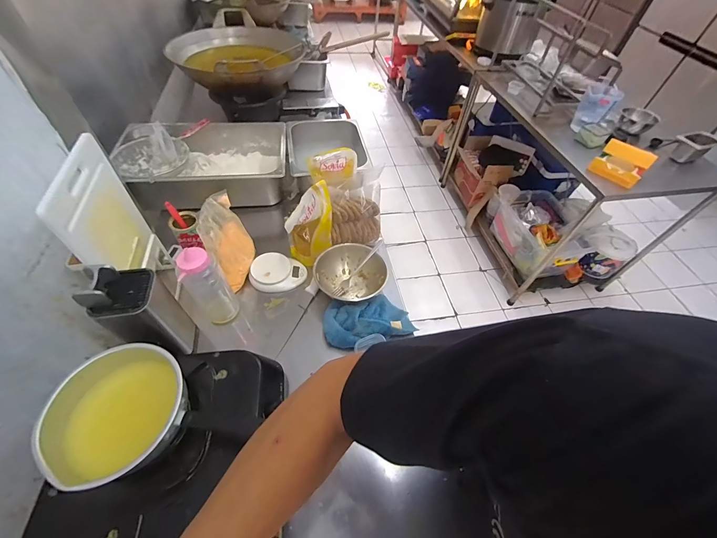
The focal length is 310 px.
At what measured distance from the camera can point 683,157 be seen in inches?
53.59

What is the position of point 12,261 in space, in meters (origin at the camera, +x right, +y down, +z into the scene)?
(-0.574, -0.012, 0.508)

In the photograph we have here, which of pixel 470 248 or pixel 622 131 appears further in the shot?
pixel 470 248

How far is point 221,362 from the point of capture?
613 millimetres

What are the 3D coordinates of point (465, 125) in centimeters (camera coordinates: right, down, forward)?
(80.1, -107.3, 229.2)

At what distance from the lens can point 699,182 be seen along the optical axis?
1.342 meters

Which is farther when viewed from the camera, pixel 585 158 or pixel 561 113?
pixel 561 113

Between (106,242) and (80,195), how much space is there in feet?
0.341

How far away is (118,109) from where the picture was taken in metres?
1.148

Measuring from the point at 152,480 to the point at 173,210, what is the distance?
599mm

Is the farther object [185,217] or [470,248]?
[470,248]

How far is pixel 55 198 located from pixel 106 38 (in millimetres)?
1097

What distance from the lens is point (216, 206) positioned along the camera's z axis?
0.775m

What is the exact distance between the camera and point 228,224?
798mm

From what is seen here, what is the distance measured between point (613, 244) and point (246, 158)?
1.986 metres

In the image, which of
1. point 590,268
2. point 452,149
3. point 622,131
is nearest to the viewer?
point 622,131

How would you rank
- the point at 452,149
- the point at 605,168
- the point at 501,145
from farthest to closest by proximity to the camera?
the point at 452,149, the point at 501,145, the point at 605,168

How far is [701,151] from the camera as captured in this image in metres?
1.293

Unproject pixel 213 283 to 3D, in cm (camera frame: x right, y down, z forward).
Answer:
(-31.7, 3.2, 66.8)

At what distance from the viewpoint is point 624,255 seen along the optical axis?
5.718ft

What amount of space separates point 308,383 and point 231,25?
162.2cm

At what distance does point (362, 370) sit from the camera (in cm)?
27.1

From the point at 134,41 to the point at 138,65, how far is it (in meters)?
0.112
